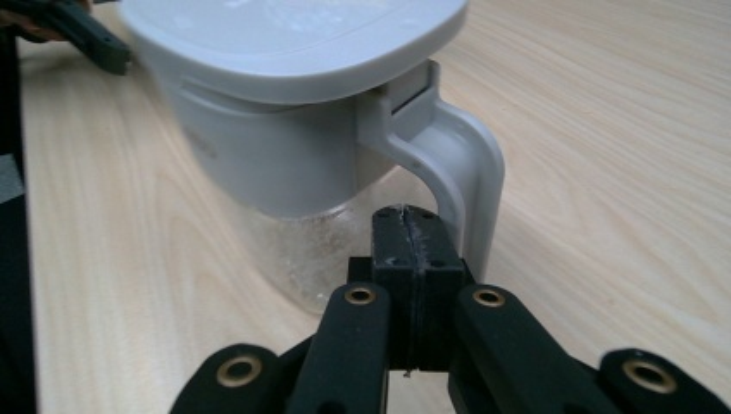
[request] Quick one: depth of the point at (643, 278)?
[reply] The camera sees the point at (643, 278) at a depth of 165 millimetres.
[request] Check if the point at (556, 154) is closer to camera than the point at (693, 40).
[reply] Yes
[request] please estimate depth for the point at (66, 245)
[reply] Measured from the camera, the point at (66, 245) is 193 millimetres away.
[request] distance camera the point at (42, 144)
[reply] From where the picture was taken, the point at (42, 144) is about 251 millimetres away.
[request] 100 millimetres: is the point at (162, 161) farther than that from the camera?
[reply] Yes
